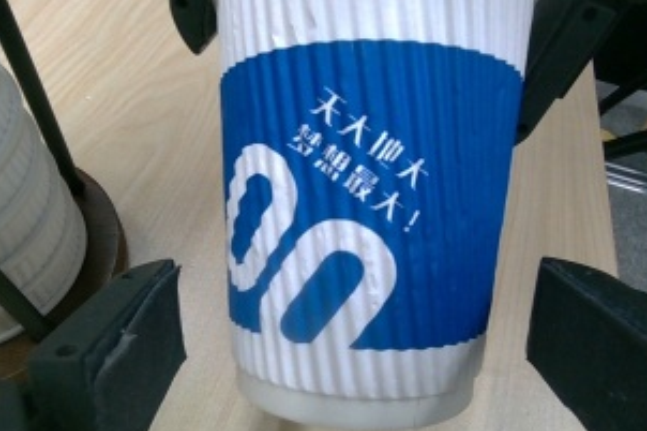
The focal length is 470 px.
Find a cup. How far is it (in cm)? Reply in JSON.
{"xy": [350, 213], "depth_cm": 7.8}
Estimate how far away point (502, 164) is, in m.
0.086
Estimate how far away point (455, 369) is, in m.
0.088
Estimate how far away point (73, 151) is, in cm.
21.7
